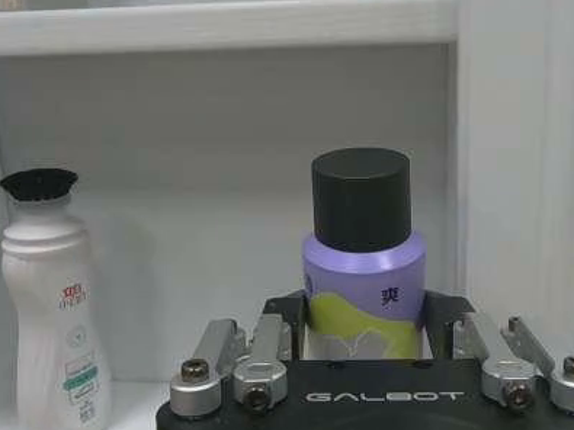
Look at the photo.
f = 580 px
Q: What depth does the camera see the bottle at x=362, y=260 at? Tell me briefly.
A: Roughly 17.7 centimetres.
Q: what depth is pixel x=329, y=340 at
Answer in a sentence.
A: The depth is 18.9 centimetres.
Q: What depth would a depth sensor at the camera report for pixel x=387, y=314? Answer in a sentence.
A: It's about 18.2 centimetres away.
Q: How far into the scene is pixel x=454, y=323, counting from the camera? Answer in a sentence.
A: The depth is 16.9 centimetres.
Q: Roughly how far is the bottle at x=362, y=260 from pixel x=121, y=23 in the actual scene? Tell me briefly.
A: About 14.0 centimetres.
